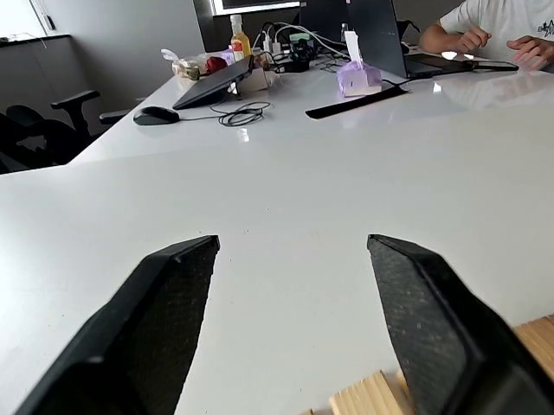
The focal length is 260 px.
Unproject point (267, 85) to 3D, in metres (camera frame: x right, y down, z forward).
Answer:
(-0.064, -0.492, 0.927)

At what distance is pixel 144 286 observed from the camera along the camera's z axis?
6.1 centimetres

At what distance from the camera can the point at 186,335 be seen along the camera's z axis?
0.07 metres

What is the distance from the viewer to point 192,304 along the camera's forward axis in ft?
0.26

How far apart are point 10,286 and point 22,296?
28 millimetres

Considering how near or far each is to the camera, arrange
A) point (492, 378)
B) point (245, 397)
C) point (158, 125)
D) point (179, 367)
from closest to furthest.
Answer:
point (492, 378) < point (179, 367) < point (245, 397) < point (158, 125)

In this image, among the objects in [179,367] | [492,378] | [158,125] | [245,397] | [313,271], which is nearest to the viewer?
[492,378]

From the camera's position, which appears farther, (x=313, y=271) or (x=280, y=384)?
(x=313, y=271)

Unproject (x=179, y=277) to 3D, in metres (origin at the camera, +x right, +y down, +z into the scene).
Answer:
(-0.028, 0.014, 0.070)

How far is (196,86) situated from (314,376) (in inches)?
39.16

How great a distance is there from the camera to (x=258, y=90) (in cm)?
89.6

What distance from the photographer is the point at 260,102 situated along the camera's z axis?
77.8cm

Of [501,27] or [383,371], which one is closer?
[383,371]

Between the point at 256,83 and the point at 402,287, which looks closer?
the point at 402,287

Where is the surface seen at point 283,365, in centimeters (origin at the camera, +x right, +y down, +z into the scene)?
(-0.1, 10.2, 19.0)

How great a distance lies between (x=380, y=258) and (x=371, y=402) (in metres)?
0.11

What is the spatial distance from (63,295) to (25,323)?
0.04m

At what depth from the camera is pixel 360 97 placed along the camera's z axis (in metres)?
0.70

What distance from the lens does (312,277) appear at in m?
0.25

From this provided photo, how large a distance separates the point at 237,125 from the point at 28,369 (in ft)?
1.88

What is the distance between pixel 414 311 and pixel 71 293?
316 millimetres

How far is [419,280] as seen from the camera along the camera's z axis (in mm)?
64

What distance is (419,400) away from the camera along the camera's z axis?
64mm
